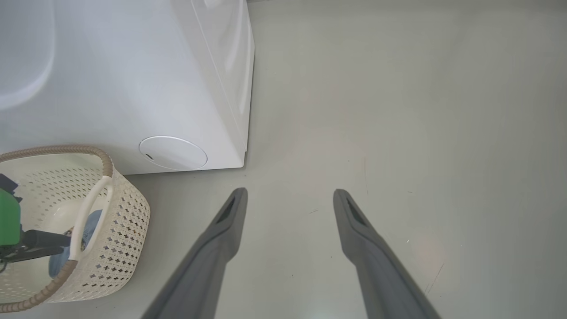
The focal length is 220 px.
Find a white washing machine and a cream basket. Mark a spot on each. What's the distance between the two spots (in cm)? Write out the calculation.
White washing machine: at (126, 71), depth ≈ 23.1 cm
Cream basket: at (71, 184), depth ≈ 38.4 cm
Difference in the image plane ≈ 25.9 cm
Depth difference = 38.4 - 23.1 = 15.3 cm
Straight-line distance = √(difference in the image plane² + depth difference²) = √(25.9² + 15.3²) = 30.1 cm
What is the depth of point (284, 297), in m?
0.303
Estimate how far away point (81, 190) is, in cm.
39.9
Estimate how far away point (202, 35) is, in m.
0.243
